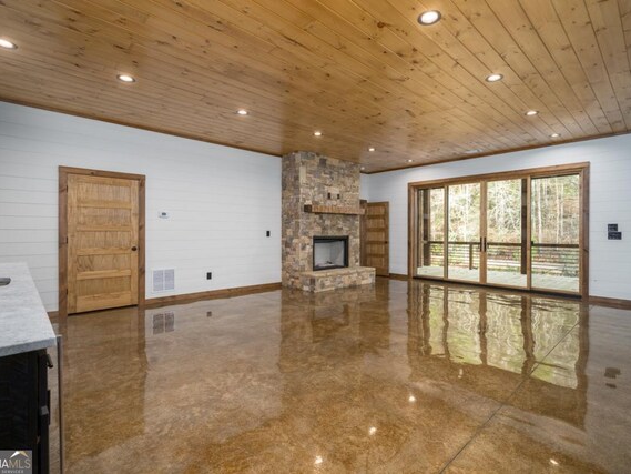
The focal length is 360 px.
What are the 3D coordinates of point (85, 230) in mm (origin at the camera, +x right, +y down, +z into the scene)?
(-3314, -96, 5150)

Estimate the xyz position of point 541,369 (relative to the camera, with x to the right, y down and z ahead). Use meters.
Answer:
(2.00, 1.17, 3.15)

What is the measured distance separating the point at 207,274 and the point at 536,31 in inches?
224

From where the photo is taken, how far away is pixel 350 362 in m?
3.32

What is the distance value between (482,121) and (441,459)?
475cm

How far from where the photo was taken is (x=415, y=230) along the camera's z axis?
882cm

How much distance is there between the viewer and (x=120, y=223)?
547cm

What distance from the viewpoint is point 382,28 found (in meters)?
2.84

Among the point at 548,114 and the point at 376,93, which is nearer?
the point at 376,93

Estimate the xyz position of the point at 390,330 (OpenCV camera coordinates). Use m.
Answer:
(0.92, 1.13, 4.34)

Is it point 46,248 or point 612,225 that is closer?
point 46,248

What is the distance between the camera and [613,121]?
5.28m

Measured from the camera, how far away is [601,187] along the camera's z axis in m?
6.08

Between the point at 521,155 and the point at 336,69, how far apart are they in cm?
520

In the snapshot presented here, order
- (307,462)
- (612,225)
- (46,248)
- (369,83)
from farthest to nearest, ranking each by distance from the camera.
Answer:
(612,225)
(46,248)
(369,83)
(307,462)

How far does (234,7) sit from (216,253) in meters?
4.65

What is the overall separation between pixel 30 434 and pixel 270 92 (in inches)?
152

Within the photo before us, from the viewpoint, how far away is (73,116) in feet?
16.4

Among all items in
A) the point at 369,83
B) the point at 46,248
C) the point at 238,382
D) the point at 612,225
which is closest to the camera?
the point at 238,382

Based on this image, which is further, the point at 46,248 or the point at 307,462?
the point at 46,248

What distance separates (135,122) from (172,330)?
3191 mm

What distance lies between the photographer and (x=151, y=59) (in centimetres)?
338

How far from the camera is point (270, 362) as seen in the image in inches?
131
